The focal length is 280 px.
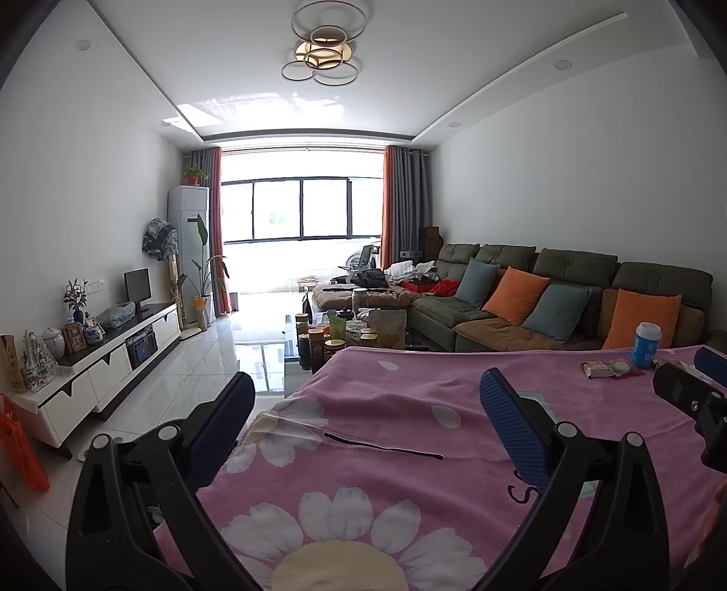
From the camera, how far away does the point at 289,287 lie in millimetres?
4679

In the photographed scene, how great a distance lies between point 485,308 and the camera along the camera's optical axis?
6.464 feet

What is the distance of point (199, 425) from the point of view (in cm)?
6.4

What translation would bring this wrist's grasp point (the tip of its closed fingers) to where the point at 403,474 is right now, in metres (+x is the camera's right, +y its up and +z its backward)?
(0.031, -0.122, -0.072)

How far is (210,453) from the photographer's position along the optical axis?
0.203 feet

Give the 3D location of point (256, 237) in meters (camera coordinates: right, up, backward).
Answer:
(-2.000, 1.002, -4.716)

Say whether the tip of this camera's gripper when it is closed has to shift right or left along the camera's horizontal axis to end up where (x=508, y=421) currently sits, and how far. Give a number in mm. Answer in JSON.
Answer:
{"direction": "right", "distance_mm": 46}

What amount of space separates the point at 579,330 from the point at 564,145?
141.2cm

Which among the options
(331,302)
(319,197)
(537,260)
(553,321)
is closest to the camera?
(553,321)

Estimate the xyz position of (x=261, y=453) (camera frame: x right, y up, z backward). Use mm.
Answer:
(-101, -152, -219)

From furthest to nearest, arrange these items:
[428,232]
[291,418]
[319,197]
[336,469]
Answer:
[319,197] > [428,232] > [291,418] > [336,469]

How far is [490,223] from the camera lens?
2.594 meters

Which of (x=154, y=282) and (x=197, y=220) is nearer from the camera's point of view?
(x=154, y=282)

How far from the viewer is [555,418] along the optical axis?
251 mm

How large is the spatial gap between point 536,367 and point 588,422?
156 mm

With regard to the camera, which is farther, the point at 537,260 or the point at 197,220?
the point at 197,220

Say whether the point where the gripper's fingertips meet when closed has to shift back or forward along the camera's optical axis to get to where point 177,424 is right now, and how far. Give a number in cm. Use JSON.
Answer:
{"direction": "back", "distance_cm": 6.9}

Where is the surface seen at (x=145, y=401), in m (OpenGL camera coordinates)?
(-1.452, -0.705, -1.289)

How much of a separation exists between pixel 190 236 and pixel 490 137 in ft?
11.487

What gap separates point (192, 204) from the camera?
2.734 meters

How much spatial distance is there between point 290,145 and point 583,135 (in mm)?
3490

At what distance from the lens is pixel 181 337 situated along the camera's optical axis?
238.7 cm

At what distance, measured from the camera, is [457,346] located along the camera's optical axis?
5.758ft

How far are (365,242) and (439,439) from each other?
5.018m

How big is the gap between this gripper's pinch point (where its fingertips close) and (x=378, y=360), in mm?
322

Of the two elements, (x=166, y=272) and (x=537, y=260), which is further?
(x=166, y=272)

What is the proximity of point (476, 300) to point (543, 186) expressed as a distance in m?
1.127
